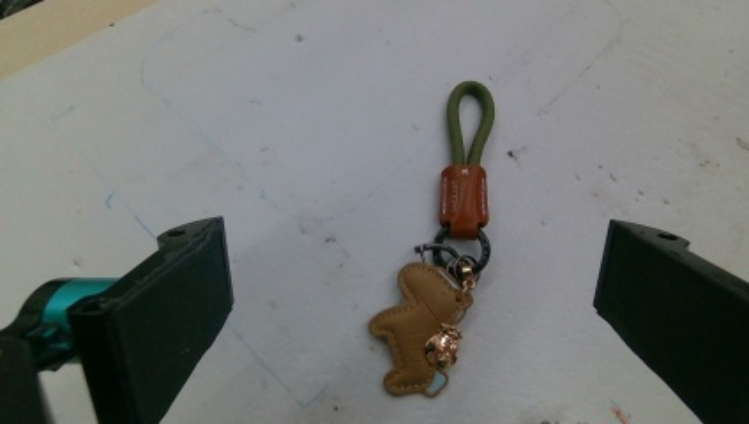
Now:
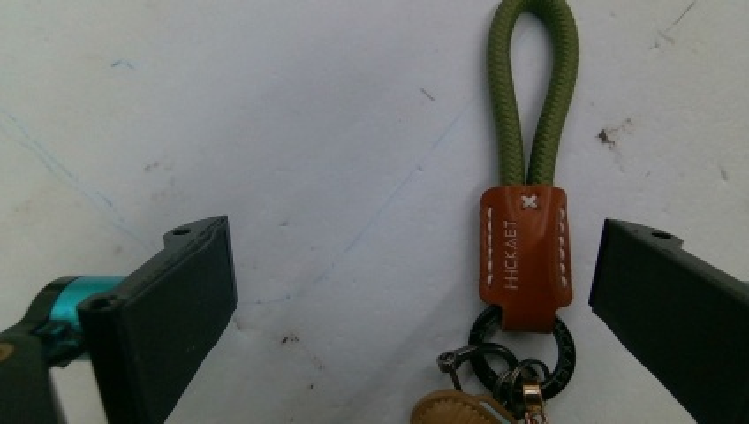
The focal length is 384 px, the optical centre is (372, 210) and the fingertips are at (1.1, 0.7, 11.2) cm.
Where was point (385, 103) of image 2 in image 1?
[392, 130]
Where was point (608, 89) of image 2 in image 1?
[513, 132]
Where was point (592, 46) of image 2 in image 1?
[504, 113]
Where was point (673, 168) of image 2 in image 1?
[549, 172]
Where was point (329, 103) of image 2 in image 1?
[361, 128]
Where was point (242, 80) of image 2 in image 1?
[316, 114]
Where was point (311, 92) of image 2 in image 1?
[352, 122]
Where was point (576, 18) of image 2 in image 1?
[495, 99]
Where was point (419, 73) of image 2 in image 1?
[411, 118]
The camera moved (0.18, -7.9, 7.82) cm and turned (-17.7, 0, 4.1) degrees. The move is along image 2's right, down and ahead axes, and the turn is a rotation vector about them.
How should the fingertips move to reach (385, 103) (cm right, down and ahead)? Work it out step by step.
Same point in image 1: (392, 130)
Lens distortion: small
Without the rotation = (392, 130) rotated by (17.7, 0, -4.1) degrees = (383, -8)
Parallax in y = -8 − 103 = -111 px
Pixels from centre = -8 − 210 = -218 px
Depth = (focal length × move down − pixels from centre × move ahead) ÷ parallax = (384 × (-7.9) − (-218) × 7.82) ÷ (-111) = (-3033.6 − (-1704.76)) ÷ (-111) = -1328.84 ÷ (-111) = 12.0 cm
Right of the camera = (x − centre x) × depth ÷ focal length = (385 − 372) × 12.0 ÷ 384 = 0.4 cm
Down from the camera = (y − centre y) × depth ÷ focal length = (103 − 210) × 12.0 ÷ 384 = -3.3 cm
From the fingertips = (right, down, depth) − fingertips = (0.4, -3.3, 12.0) − (1.1, 0.7, 11.2) = (-0.7, -4.0, 0.8) cm
Would the fingertips close on that exact spot? no
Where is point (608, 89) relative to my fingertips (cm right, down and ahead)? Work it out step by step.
Same point in image 1: (513, 132)
Lens distortion: small
Without the rotation = (513, 132) rotated by (17.7, 0, -4.1) degrees = (520, -16)
Parallax in y = -16 − 89 = -105 px
Pixels from centre = -16 − 210 = -226 px
Depth = (focal length × move down − pixels from centre × move ahead) ÷ parallax = (384 × (-7.9) − (-226) × 7.82) ÷ (-105) = (-3033.6 − (-1767.32)) ÷ (-105) = -1266.28 ÷ (-105) = 12.1 cm
Right of the camera = (x − centre x) × depth ÷ focal length = (608 − 372) × 12.1 ÷ 384 = 7.4 cm
Down from the camera = (y − centre y) × depth ÷ focal length = (89 − 210) × 12.1 ÷ 384 = -3.8 cm
From the fingertips = (right, down, depth) − fingertips = (7.4, -3.8, 12.1) − (1.1, 0.7, 11.2) = (6.3, -4.5, 0.9) cm
Would the fingertips close on that exact spot? no
